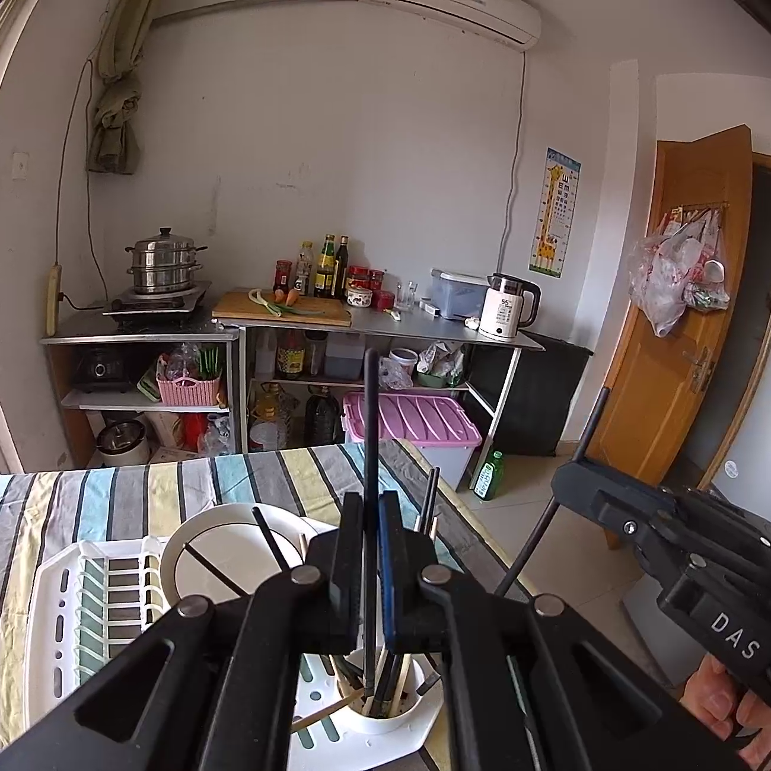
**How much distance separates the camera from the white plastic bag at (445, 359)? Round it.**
about 161 centimetres

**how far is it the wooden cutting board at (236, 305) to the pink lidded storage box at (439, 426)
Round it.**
about 90 centimetres

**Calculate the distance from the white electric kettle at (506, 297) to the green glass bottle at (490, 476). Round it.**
about 77 centimetres

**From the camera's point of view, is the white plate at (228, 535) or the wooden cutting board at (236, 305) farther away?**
the wooden cutting board

